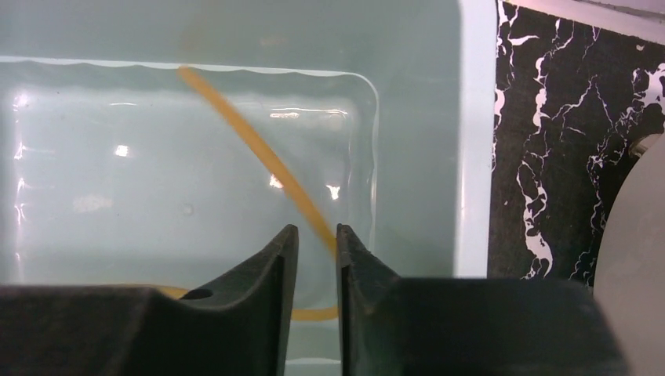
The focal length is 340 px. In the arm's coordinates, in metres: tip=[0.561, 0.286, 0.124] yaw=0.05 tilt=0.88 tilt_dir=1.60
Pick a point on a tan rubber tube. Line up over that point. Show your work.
Tan rubber tube: at (326, 313)
Spot straight below the gripper: (316, 216)
Error right in the picture ≈ 0.006 m
Error up in the picture ≈ -0.072 m
Picture right, in the arm's axes = (cos(yaw), sin(yaw)) = (cos(0.05), sin(0.05)) = (0.999, 0.050)
Picture up, in the arm's axes = (-sin(yaw), cos(yaw)) = (-0.050, 0.999)
Move = error right × picture right + error up × picture up = 0.006 × (0.999, 0.050) + (-0.072) × (-0.050, 0.999) = (0.010, -0.072) m
Target = tip + move = (0.561, 0.286) + (0.010, -0.072) = (0.571, 0.214) m
Distance to move = √(0.010² + (-0.072)²) = 0.073 m
Lined up before moving (within 0.02 m)? 0.073 ≥ 0.02, so no
